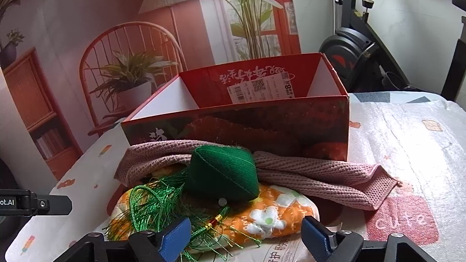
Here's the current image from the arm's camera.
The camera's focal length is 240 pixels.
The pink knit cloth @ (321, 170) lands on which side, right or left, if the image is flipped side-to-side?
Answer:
Left
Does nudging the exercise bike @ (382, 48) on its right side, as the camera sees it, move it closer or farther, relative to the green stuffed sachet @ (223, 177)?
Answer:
Closer
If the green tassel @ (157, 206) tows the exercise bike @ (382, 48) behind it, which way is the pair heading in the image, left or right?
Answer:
Left
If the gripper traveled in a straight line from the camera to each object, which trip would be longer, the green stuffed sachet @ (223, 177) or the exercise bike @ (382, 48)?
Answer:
The exercise bike
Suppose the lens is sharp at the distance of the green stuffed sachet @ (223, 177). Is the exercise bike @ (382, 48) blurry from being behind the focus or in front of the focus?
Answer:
Behind the focus
